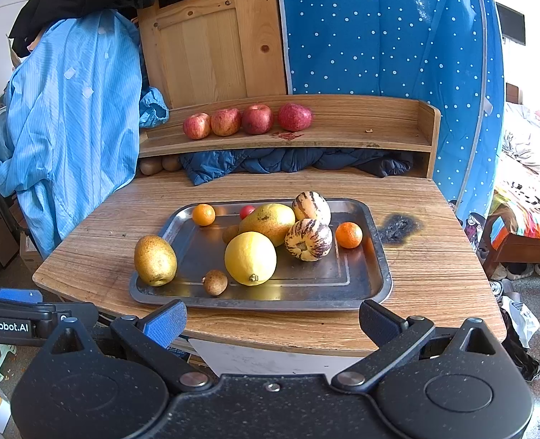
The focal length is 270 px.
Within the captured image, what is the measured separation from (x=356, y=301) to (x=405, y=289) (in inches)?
2.65

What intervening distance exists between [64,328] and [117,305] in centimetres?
26.4

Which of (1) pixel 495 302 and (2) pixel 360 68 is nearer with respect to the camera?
(1) pixel 495 302

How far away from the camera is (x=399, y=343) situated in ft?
0.221

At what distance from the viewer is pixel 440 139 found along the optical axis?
50.5 centimetres

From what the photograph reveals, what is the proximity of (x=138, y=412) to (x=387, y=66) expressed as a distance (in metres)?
0.626

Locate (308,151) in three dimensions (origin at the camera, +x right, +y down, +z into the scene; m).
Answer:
(0.075, -0.135, 0.515)

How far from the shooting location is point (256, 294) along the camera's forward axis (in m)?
0.288

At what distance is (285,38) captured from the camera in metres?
0.481

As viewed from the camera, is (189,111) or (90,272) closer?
(90,272)

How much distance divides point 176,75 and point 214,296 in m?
0.565

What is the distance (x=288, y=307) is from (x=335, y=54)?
1.624ft

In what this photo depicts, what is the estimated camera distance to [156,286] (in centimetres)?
31.2

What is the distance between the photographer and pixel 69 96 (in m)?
0.416

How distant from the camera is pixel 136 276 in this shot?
1.017 feet

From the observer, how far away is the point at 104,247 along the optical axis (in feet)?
1.286

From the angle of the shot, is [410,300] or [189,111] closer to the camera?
[410,300]

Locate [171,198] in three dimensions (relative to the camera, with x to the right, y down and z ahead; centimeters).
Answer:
(-19.4, -4.3, 50.5)

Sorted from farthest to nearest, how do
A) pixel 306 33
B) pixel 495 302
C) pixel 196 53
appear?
pixel 196 53
pixel 306 33
pixel 495 302

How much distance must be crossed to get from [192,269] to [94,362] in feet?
0.951

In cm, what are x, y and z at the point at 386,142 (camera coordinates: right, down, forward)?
(21.8, -14.8, 45.7)

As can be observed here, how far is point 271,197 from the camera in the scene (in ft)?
1.519

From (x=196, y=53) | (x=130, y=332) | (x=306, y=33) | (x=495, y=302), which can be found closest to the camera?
(x=130, y=332)
